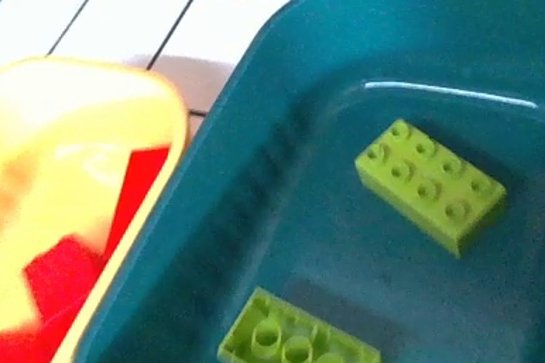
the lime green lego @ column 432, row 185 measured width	3cm
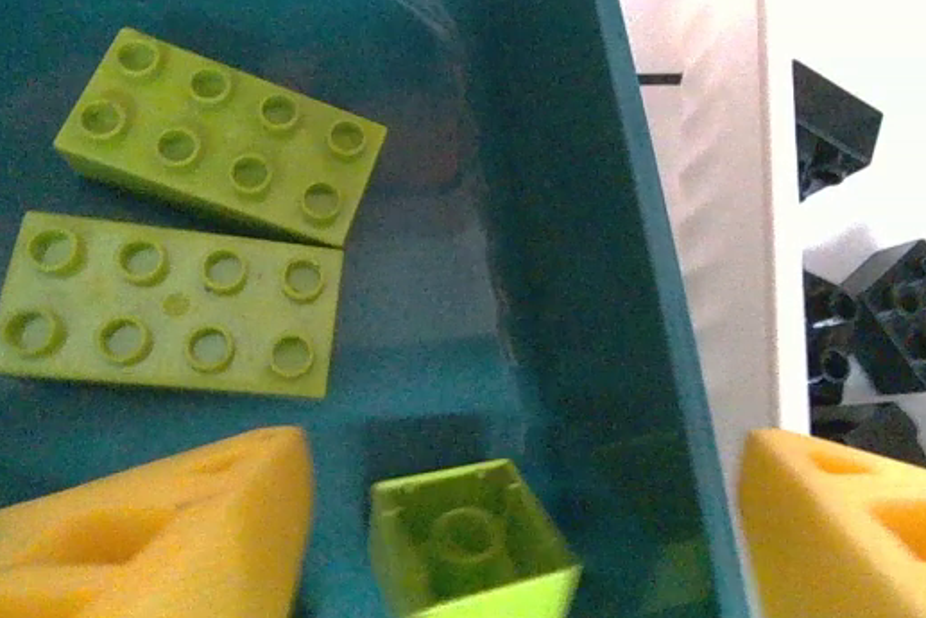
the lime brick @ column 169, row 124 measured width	3cm
